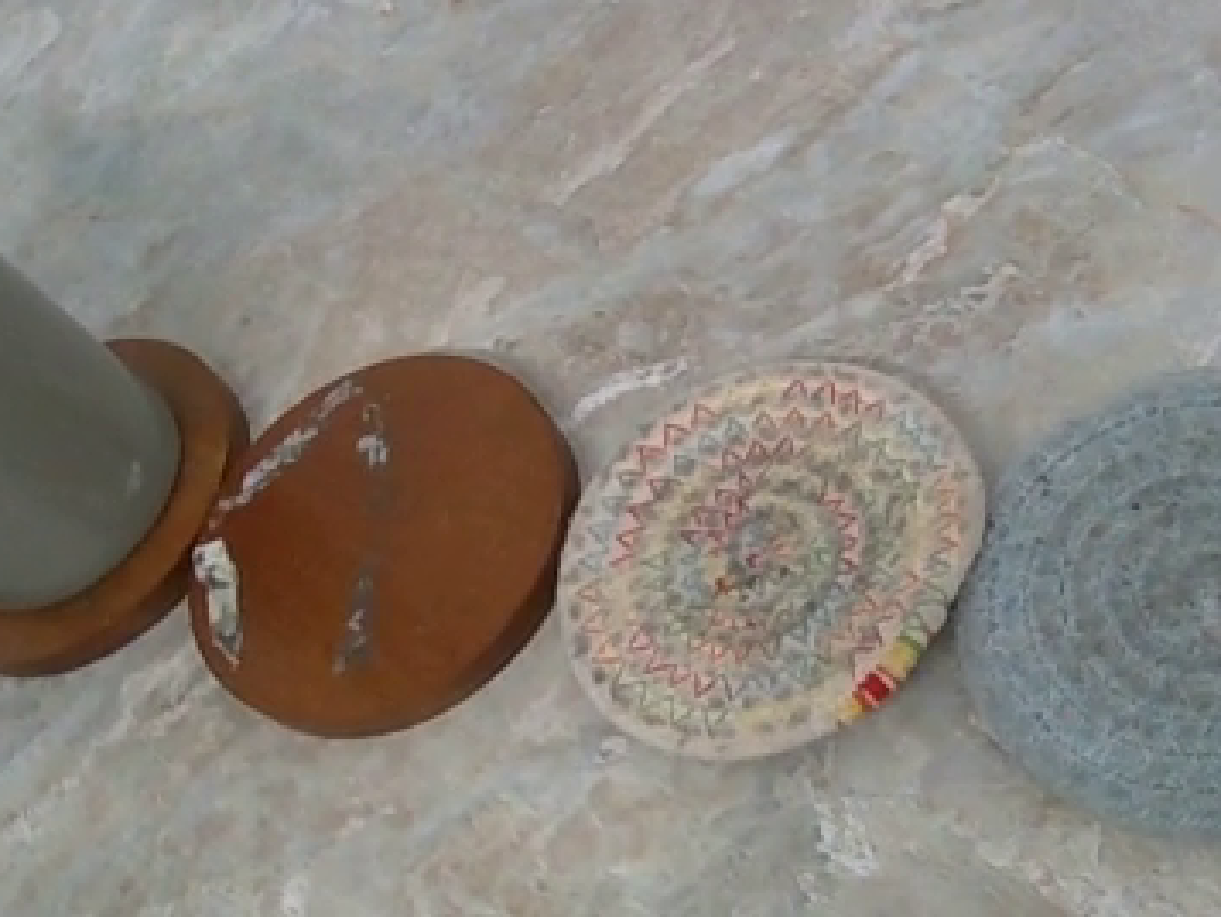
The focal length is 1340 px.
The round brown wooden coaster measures 0.108 meters across.
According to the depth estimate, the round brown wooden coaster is 0.347 meters from the camera.
